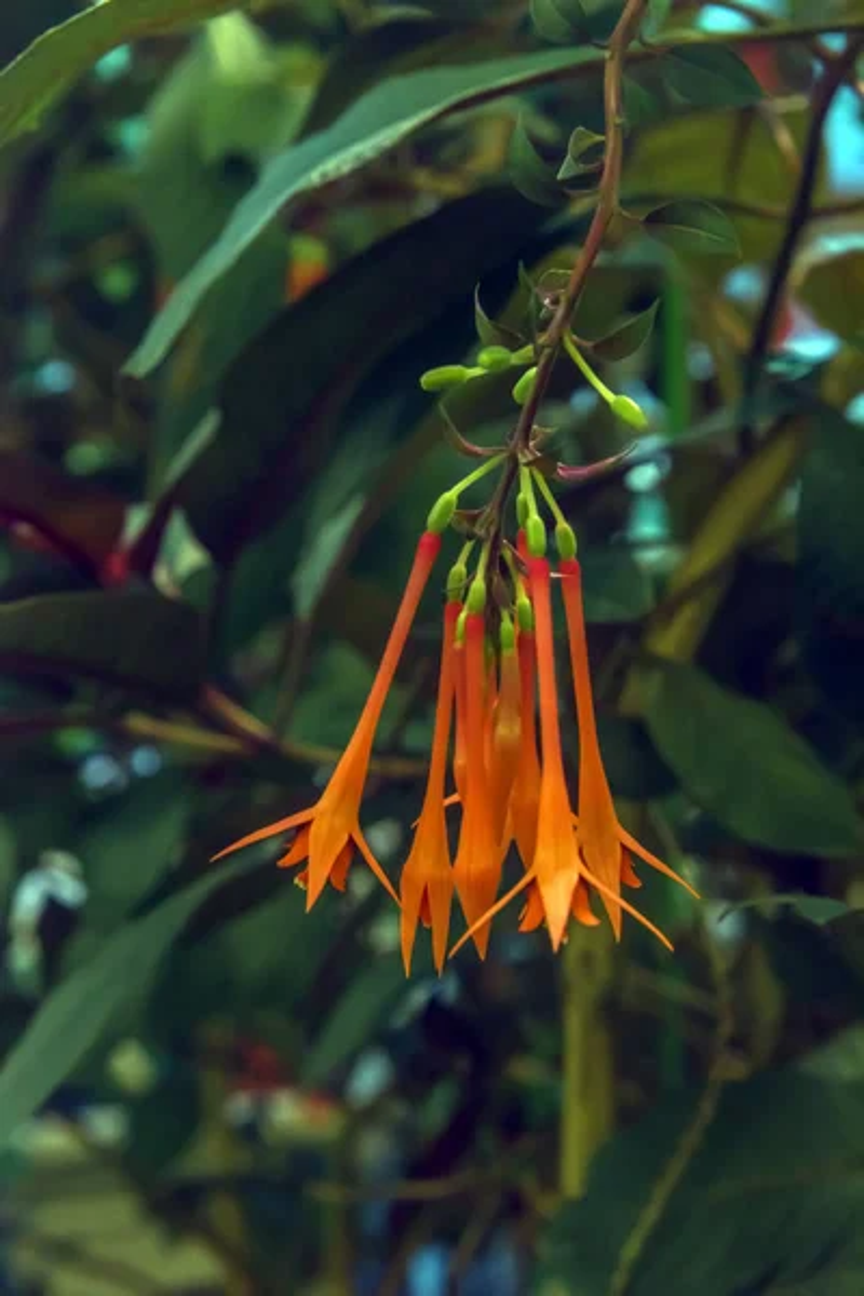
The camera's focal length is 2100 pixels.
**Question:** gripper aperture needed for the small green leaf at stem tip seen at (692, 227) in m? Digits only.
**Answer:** 0.007

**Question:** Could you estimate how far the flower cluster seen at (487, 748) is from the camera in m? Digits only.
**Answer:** 0.293

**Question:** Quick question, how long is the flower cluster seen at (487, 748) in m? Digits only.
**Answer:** 0.069

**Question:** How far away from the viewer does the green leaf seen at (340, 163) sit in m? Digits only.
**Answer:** 0.314

